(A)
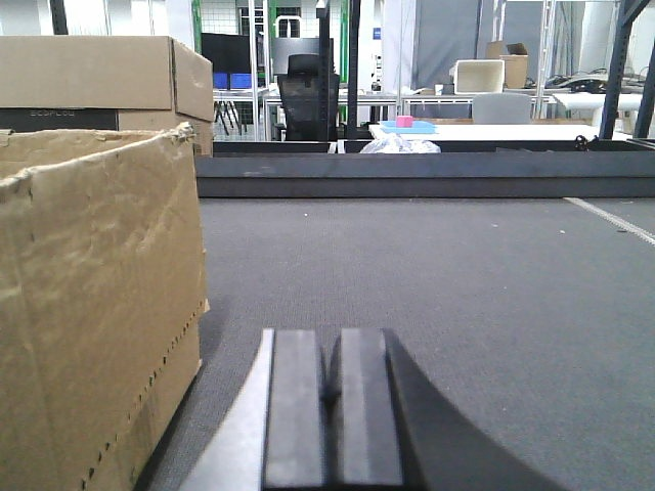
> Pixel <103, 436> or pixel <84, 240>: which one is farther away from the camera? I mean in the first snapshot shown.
pixel <103, 436>
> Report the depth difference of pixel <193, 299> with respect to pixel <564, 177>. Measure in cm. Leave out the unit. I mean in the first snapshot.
-59.0
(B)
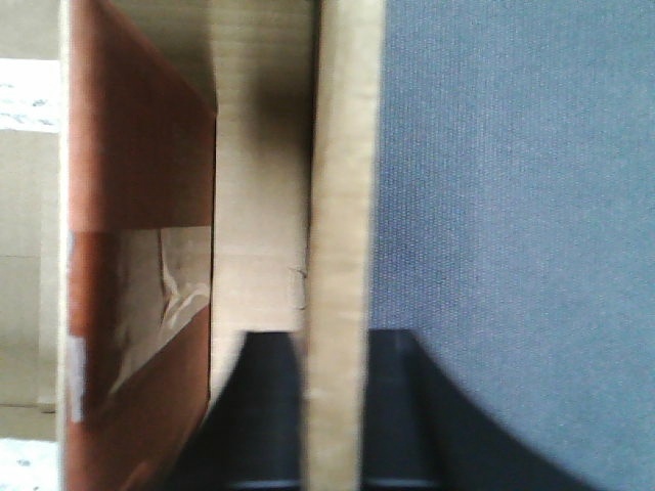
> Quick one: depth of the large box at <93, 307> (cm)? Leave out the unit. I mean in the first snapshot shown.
22.4
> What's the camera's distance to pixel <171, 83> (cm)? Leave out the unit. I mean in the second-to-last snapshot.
88.6
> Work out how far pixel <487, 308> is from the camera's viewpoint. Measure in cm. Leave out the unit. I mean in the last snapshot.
26.3
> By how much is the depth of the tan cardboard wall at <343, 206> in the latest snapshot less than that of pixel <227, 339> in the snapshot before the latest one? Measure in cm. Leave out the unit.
41.4
